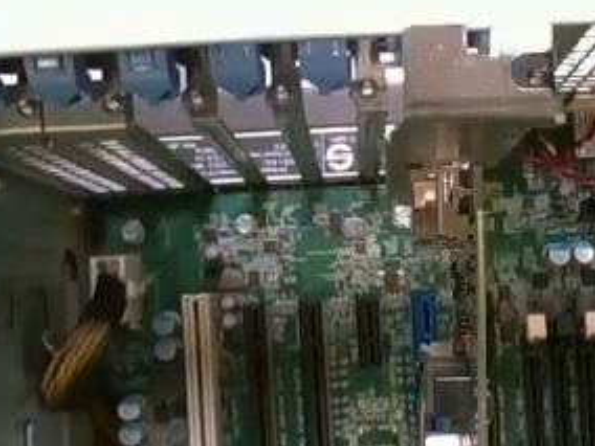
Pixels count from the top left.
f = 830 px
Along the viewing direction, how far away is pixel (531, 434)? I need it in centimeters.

29.1

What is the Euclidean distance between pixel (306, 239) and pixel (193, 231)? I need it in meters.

0.042

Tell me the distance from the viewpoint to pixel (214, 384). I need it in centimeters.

29.7

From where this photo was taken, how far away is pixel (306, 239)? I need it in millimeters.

310

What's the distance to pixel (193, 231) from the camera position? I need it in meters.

0.314

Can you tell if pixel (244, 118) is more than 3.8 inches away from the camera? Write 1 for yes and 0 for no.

1

